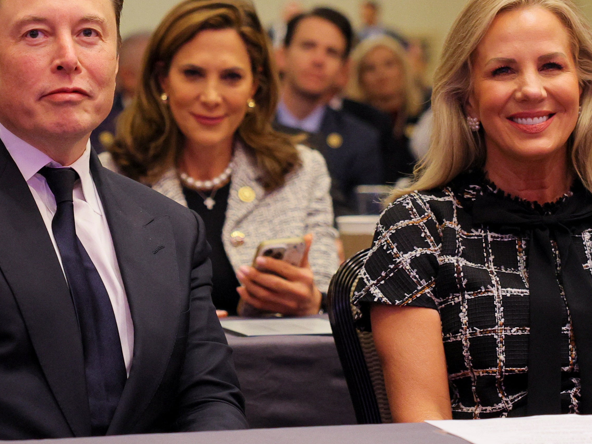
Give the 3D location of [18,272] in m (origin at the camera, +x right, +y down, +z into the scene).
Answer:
(-0.43, 0.08, 1.54)

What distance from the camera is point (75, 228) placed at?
168 centimetres

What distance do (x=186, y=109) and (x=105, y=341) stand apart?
1615mm

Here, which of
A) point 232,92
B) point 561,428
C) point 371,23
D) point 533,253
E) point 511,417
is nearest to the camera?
point 561,428

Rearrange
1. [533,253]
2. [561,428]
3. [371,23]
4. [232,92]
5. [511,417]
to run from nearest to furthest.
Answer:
[561,428] → [511,417] → [533,253] → [232,92] → [371,23]

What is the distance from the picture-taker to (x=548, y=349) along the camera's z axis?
1.89 metres

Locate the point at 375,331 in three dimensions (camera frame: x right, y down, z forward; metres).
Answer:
(0.15, 0.21, 1.94)

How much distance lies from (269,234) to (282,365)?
2.90ft

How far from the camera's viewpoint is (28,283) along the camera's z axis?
1544mm

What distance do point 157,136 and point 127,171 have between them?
168mm

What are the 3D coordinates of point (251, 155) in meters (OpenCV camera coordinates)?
(-0.14, -0.22, 3.24)

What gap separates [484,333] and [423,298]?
134 millimetres

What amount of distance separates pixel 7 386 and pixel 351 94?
6.07 meters

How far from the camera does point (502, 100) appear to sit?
202 cm

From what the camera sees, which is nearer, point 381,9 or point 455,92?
point 455,92

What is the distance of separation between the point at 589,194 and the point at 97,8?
1.07 m

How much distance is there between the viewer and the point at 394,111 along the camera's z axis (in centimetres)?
702

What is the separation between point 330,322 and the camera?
204 cm

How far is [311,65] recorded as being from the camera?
5461mm

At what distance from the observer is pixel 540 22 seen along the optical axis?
202cm

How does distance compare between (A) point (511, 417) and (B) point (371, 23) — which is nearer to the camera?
(A) point (511, 417)

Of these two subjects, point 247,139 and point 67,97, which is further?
point 247,139

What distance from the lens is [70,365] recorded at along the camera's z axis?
1547 mm
